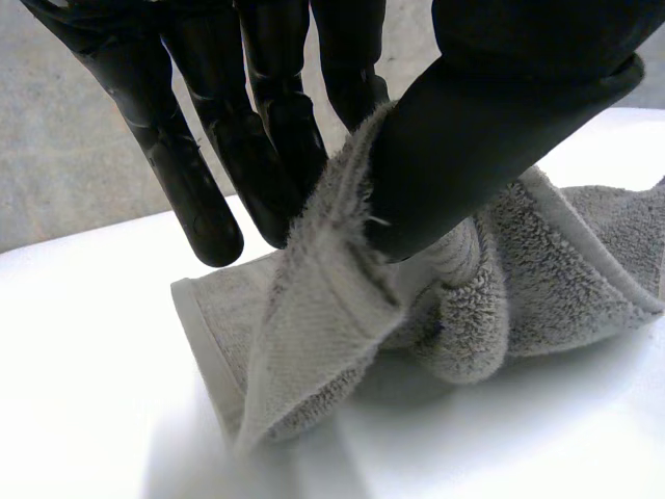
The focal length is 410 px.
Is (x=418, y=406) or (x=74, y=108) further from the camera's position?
(x=74, y=108)

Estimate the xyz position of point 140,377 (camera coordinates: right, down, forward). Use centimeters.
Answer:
(-13.4, 8.7, 28.2)

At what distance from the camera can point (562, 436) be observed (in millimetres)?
194

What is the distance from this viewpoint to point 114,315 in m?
0.368

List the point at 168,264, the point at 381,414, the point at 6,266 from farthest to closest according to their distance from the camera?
the point at 6,266
the point at 168,264
the point at 381,414

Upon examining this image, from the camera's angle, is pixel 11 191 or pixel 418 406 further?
pixel 11 191

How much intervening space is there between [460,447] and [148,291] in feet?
1.066

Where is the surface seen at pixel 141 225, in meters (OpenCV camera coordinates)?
(-0.292, -0.042, 0.618)

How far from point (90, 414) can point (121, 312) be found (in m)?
0.132

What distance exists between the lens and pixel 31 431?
0.251m

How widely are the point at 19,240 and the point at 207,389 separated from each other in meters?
0.541

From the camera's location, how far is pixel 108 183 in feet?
2.054

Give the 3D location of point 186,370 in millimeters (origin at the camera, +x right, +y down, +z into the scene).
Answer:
(-101, 81, 281)

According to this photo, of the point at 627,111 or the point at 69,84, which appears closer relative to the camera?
the point at 69,84

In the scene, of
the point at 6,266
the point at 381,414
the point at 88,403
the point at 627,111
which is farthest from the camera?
the point at 627,111

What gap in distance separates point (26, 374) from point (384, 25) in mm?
678

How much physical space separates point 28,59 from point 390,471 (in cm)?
66.4

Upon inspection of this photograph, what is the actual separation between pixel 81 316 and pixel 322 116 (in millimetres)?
483

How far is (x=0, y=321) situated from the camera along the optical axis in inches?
15.62

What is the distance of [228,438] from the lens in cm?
22.3

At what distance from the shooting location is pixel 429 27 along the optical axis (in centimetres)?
70.0

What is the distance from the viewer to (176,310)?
35.1cm

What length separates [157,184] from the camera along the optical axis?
64.9 cm
